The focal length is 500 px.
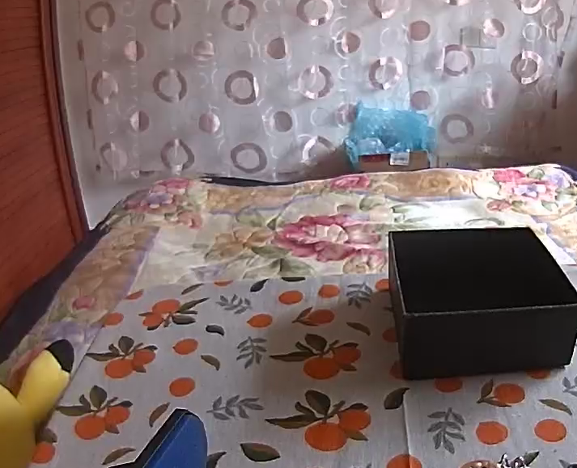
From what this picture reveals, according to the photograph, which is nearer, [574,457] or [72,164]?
[574,457]

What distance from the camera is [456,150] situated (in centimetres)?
214.5

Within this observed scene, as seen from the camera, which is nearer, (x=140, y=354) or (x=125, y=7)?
(x=140, y=354)

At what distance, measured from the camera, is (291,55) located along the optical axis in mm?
2048

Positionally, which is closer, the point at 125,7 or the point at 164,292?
the point at 164,292

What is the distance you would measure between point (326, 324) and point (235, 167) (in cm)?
191.3

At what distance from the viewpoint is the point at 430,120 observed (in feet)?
6.97

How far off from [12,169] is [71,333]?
0.46 meters

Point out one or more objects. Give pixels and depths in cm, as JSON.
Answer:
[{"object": "orange-print cloth", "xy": [328, 368], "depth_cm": 35.2}]

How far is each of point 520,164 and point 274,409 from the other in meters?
2.13

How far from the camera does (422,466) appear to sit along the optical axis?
260 mm

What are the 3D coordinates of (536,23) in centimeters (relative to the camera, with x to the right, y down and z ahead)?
(104.7, -97.4, 187.7)

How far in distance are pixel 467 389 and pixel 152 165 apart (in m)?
2.14

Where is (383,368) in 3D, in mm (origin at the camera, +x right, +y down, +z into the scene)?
(67, 97, 346)

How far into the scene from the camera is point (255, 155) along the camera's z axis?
223.0cm

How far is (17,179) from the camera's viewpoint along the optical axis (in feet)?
3.44

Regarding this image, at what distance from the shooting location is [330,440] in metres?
0.29

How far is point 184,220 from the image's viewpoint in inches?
53.43
